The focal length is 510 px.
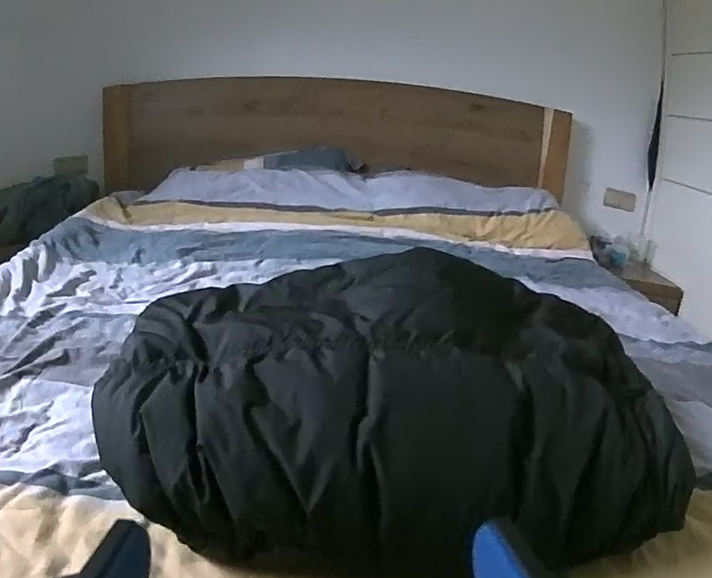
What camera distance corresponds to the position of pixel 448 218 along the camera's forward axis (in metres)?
1.662

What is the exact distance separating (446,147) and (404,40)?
1.541 feet

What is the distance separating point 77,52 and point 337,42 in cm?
107.7

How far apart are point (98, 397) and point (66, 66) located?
2010mm

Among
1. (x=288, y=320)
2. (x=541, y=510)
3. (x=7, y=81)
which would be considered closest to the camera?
(x=541, y=510)

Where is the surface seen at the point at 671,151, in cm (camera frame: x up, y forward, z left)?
(68.7, 192.9, -140.3)

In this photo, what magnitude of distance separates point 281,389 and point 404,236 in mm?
1185

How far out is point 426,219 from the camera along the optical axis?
1640 mm

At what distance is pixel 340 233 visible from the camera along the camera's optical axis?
147.5 centimetres

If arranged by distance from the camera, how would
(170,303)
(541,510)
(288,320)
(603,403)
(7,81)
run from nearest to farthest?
1. (541,510)
2. (603,403)
3. (288,320)
4. (170,303)
5. (7,81)

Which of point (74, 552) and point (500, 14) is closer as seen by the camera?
point (74, 552)

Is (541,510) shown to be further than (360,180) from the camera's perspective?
No

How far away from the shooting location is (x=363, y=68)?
1900 mm

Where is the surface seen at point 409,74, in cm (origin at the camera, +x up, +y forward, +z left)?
(86.2, 191.4, -21.8)

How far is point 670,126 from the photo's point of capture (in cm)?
192.2

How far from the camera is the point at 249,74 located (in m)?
1.880

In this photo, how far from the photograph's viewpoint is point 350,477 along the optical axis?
322 mm

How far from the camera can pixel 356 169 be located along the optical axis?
6.354ft

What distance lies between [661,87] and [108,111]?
2.392 m

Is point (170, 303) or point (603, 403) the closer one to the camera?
point (603, 403)

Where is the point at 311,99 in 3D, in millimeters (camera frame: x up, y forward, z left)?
(742, 1894, 159)

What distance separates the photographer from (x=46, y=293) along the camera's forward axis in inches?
35.23

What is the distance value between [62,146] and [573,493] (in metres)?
2.256
